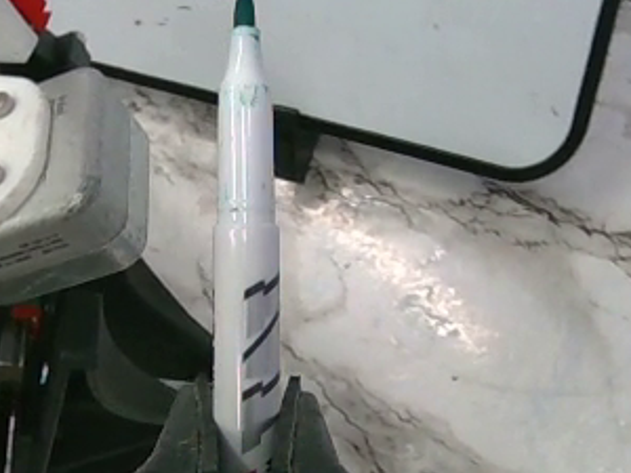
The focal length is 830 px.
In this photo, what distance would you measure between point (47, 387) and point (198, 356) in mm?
88

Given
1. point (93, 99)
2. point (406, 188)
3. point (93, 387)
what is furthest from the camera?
point (406, 188)

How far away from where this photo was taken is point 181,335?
0.957ft

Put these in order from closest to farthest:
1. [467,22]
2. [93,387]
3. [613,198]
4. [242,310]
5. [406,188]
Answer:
[242,310] → [93,387] → [467,22] → [613,198] → [406,188]

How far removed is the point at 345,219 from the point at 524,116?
9.0cm

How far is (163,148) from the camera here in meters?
0.386

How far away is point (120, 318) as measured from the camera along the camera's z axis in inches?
10.82

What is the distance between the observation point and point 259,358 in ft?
0.388

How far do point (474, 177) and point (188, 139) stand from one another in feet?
0.434

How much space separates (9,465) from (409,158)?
19.7cm

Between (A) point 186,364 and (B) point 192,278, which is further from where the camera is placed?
(B) point 192,278

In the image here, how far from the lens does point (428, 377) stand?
0.318m

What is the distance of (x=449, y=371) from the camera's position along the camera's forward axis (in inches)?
12.48

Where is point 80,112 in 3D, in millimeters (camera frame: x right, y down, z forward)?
(-48, -25, 171)

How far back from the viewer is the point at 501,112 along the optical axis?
294 millimetres

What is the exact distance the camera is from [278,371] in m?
0.122

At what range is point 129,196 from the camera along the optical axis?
18.2 cm

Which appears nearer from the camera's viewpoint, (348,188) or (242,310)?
(242,310)

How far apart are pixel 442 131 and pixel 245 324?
204 mm

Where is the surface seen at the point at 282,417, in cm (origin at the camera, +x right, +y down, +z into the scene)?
(-0.5, 2.7, 12.2)

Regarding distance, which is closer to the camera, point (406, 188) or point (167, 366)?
point (167, 366)

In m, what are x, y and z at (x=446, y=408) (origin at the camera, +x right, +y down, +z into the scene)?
(0.050, 0.066, 0.313)

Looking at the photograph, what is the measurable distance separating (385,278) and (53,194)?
191mm
